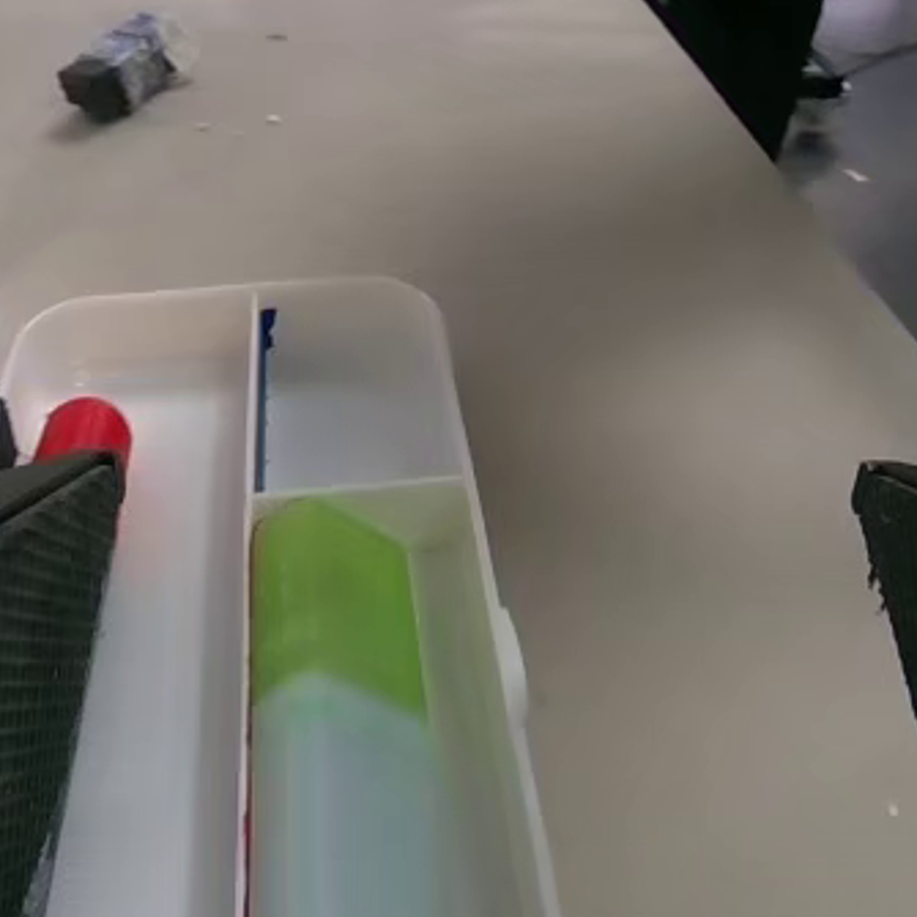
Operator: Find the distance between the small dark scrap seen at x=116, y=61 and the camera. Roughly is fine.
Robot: It's about 32 cm away.
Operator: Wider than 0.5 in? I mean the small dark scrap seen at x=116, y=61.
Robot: yes
